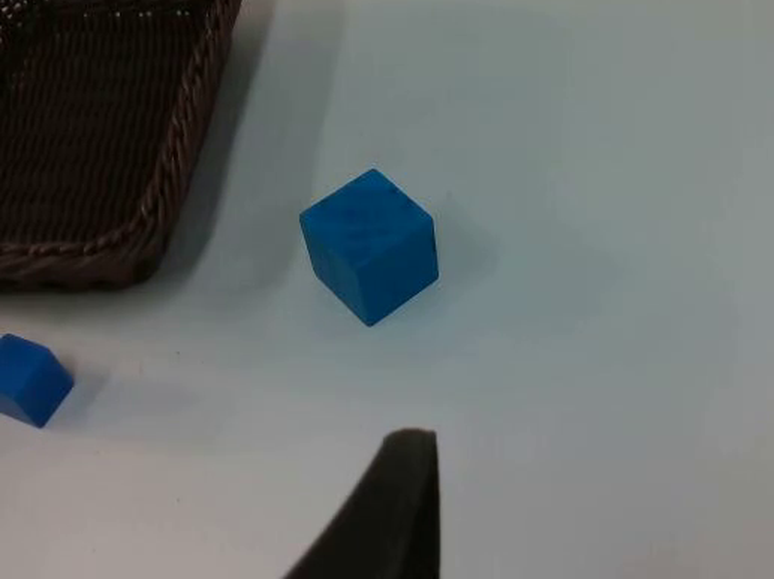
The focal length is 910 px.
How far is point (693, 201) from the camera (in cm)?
51.9
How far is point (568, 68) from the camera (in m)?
0.596
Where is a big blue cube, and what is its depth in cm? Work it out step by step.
Pixel: (370, 247)
Endpoints: (334, 192), (412, 296)
Span in the image = √((412 − 334)² + (296 − 192)²) = 130 px
Actual span ≈ 6.7 cm
Depth = focal length × actual span / span in the image = 910 × 6.7 / 130 = 46.9 cm
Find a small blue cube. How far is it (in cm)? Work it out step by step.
Pixel: (30, 379)
Endpoints: (36, 343), (36, 427)
Span in the image = 427 − 343 = 84 px
Actual span ≈ 3.9 cm
Depth = focal length × actual span / span in the image = 910 × 3.9 / 84 = 42.2 cm
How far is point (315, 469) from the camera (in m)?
0.417
